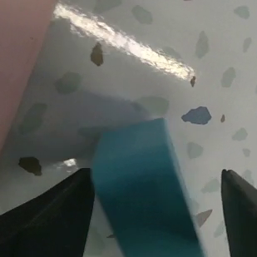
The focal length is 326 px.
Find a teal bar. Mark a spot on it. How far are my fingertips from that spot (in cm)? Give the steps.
Where the fingertips would meet: pixel (157, 174), depth ~ 14.8 cm
Teal bar: pixel (153, 226), depth ~ 12.8 cm
Ahead = object depth - fingertip depth = 12.8 - 14.8 = -2.0 cm
Right of the fingertips ~ 0.0 cm
Down from the fingertips ~ 1.7 cm
Straight-line distance = sqrt(ahead**2 + right**2 + down**2) = sqrt((-2.0)**2 + 0.0**2 + 1.7**2) = 2.6 cm
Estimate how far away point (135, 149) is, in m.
0.125
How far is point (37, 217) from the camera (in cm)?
8.8
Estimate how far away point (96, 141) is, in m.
0.160
